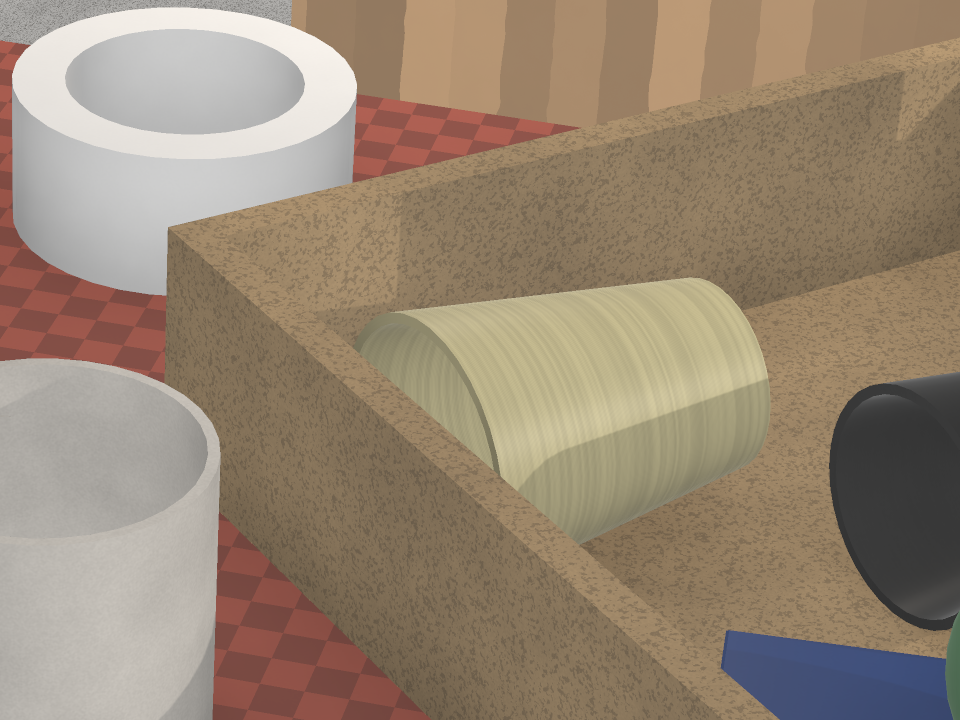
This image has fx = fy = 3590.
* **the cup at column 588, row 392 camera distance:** 0.949 metres
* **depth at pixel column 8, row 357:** 1.078 metres
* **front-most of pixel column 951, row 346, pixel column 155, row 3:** pixel column 951, row 346
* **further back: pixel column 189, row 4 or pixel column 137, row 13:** pixel column 189, row 4
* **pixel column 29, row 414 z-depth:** 0.900 metres
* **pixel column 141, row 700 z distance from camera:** 0.857 metres
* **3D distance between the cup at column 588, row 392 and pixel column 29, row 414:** 0.150 metres
